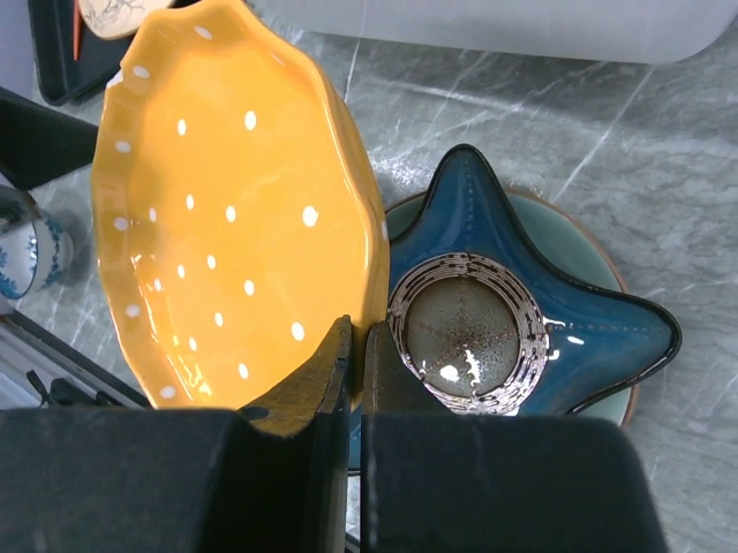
[request] Report the depth value at the pale green plate @ (577, 236).
A: 9.1 cm B: 24.1 cm C: 14.8 cm
[reply] B
[request] The spot at pixel (567, 48) is less than 40 cm from camera, true?
A: Yes B: No
[reply] A
[request] How far away from the viewer does the spot at pixel (601, 372) sit?
A: 11.5 cm B: 23.0 cm C: 91.3 cm D: 45.8 cm
[reply] B
